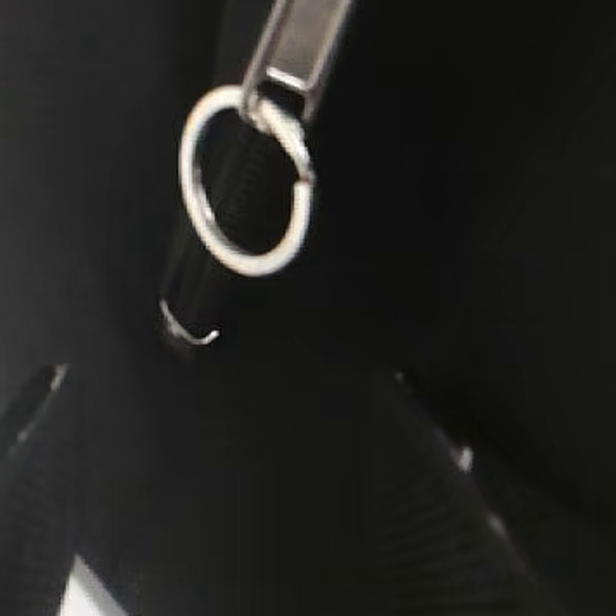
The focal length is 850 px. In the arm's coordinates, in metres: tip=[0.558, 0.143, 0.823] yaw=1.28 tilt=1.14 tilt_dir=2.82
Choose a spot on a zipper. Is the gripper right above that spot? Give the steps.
Zipper: pixel (307, 26)
Going straight down, the gripper lands at: (217, 507)
Error right in the picture ≈ 0.004 m
Error up in the picture ≈ 0.024 m
Picture right, in the arm's axes = (cos(yaw), sin(yaw)) = (cos(1.28), sin(1.28)) = (0.287, 0.958)
Picture up, in the arm's axes = (-sin(yaw), cos(yaw)) = (-0.958, 0.287)
Move = error right * picture right + error up * picture up = 0.004 * (0.287, 0.958) + 0.024 * (-0.958, 0.287) = (-0.022, 0.011) m
New position = tip + move = (0.558, 0.143) + (-0.022, 0.011) = (0.536, 0.154) m
Distance to move = sqrt((-0.022)^2 + 0.011^2) = 0.025 m
Lined up (within 0.02 m)? 0.025 >= 0.02, so no
